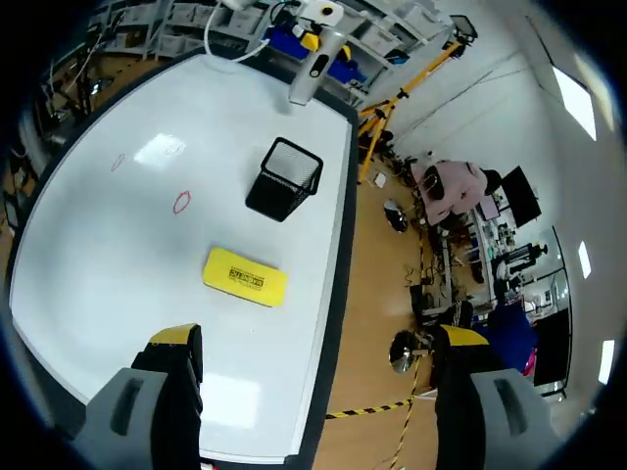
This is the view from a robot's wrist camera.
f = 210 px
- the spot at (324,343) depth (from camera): 302 millimeters
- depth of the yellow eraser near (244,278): 245 millimeters
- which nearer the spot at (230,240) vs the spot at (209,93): The spot at (230,240)
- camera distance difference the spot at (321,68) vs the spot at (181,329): 209 millimeters
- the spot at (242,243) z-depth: 286 millimeters
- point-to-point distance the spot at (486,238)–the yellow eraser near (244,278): 2026 millimeters
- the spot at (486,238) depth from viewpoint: 1440 millimeters
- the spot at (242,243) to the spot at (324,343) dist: 201 millimeters
